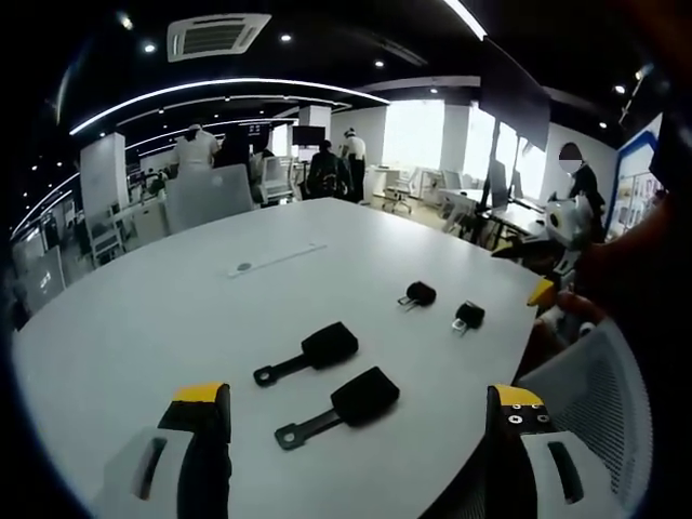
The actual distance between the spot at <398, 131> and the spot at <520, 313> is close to 209 in.
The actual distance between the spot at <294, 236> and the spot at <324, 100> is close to 227 in.
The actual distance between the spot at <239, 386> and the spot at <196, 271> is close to 16 in.
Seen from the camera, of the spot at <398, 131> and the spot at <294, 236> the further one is the spot at <398, 131>.
